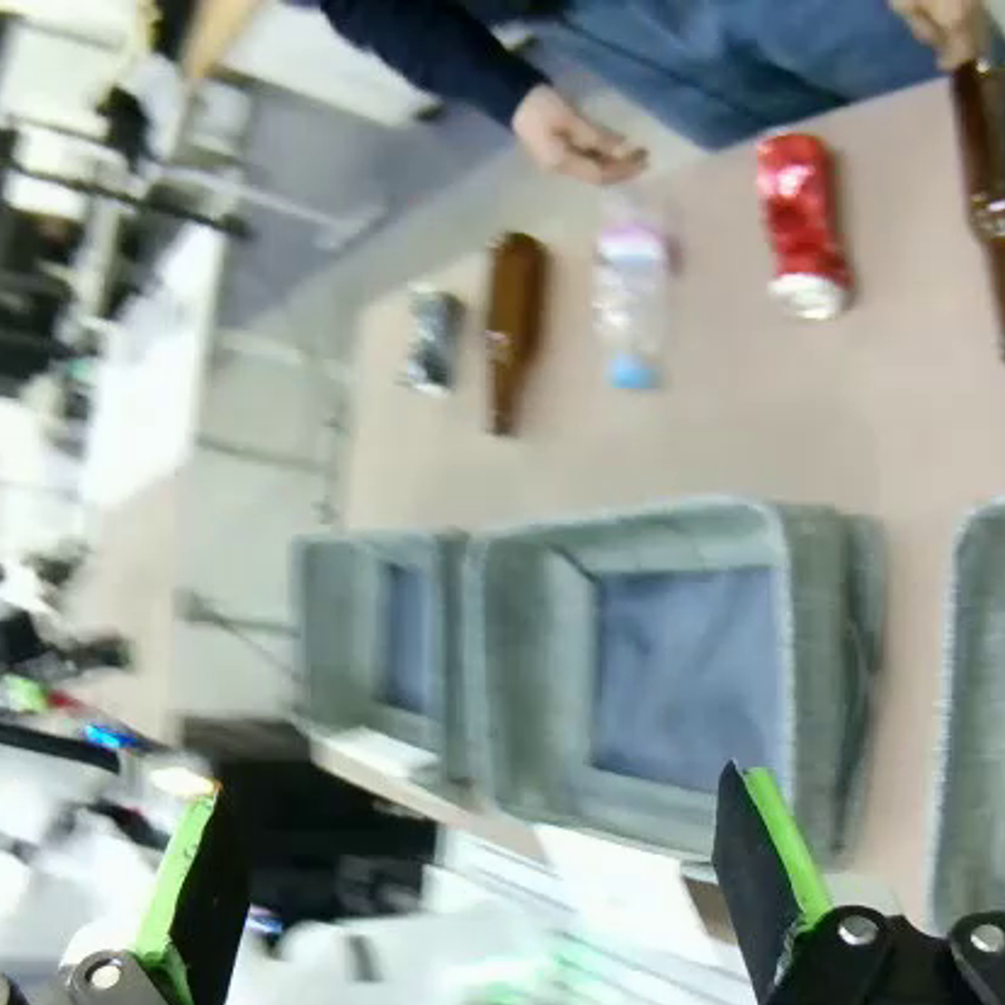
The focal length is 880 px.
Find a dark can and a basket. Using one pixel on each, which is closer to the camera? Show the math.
Dark can: at (428, 341), depth: about 91.6 cm
Basket: at (994, 705), depth: about 38.9 cm
Compare the depths: 38.9 < 91.6
Closer: basket
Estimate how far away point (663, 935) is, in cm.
56.9
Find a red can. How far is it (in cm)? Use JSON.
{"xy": [799, 224], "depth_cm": 51.9}
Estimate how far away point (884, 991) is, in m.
0.088
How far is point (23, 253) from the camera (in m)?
4.586
